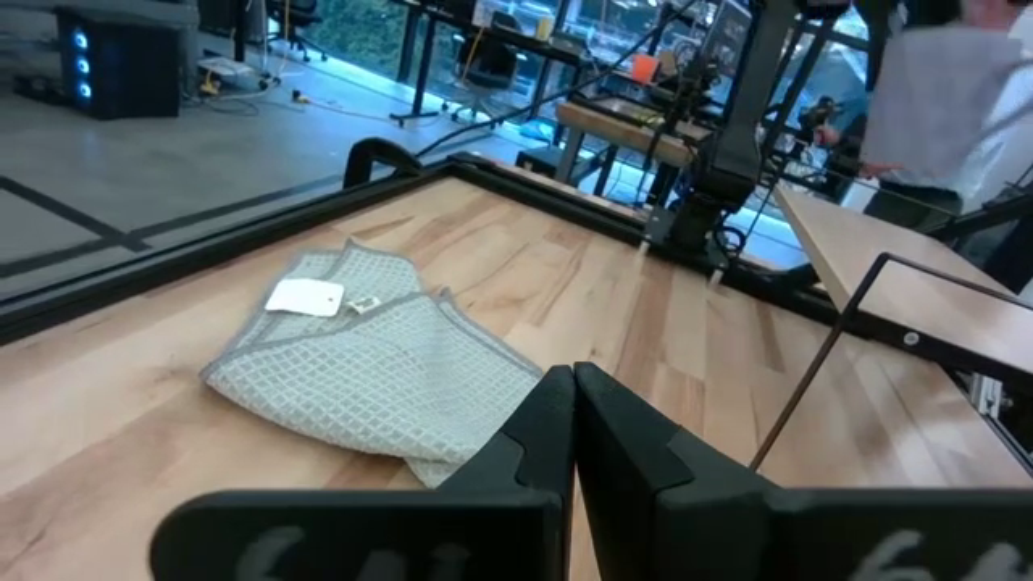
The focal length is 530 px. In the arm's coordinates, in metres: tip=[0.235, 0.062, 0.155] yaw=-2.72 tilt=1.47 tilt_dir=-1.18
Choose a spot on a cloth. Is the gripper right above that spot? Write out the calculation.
Cloth: at (396, 381)
Where the gripper would land: below the image
Offset right in the image ≈ -0.047 m
Offset up in the image ≈ 0.172 m
Image right, in the arm's axes = (cos(yaw), sin(yaw)) = (cos(-2.72), sin(-2.72)) = (-0.912, -0.409)
Image up, in the arm's axes = (-sin(yaw), cos(yaw)) = (0.409, -0.912)
Move = offset right × image right + offset up × image up = -0.047 × (-0.912, -0.409) + 0.172 × (0.409, -0.912) = (0.113, -0.138) m
Target = tip + move = (0.235, 0.062) + (0.113, -0.138) = (0.348, -0.076) m
Distance to move = √(0.113² + (-0.138)²) = 0.178 m
Lined up (within 0.02 m)? 0.178 ≥ 0.02, so no
